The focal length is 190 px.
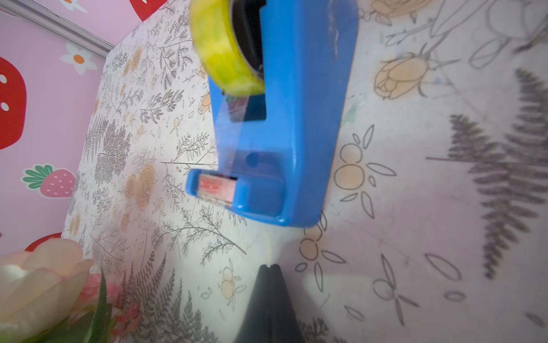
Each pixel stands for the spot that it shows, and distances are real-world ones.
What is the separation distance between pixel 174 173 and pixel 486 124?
0.655ft

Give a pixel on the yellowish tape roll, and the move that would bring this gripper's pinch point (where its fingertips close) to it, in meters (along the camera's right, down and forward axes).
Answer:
[219,45], offset (-0.018, -0.089, -0.031)

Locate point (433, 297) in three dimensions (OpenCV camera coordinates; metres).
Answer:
(0.054, 0.040, 0.064)

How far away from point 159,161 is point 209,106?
86 mm

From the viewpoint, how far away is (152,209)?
0.192 meters

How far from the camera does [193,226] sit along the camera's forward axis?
0.486 feet

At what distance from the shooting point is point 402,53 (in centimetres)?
8.2

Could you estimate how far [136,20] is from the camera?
0.388 meters

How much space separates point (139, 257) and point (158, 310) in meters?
0.058

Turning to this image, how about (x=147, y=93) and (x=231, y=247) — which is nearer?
(x=231, y=247)

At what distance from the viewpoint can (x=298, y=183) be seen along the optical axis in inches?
2.86

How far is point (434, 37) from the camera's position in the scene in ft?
0.249

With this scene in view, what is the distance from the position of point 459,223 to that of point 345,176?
0.131ft

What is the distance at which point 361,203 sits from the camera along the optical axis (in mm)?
82

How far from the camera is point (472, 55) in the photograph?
0.068m

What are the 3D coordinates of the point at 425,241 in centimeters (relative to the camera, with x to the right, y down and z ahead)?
(5.5, 2.4, 6.7)

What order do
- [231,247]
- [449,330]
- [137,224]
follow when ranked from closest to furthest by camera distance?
[449,330] < [231,247] < [137,224]

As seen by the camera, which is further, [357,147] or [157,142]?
[157,142]
